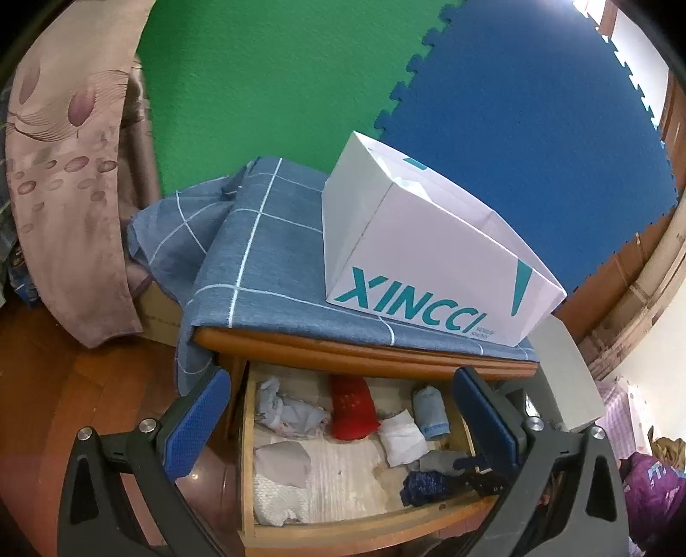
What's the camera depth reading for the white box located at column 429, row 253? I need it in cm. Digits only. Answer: 19.4
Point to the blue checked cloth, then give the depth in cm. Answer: column 275, row 240, 25.5 cm
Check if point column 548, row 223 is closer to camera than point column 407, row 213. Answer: no
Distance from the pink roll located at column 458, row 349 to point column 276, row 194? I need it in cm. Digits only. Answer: not in view
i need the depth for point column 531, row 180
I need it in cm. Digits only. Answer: 51.0
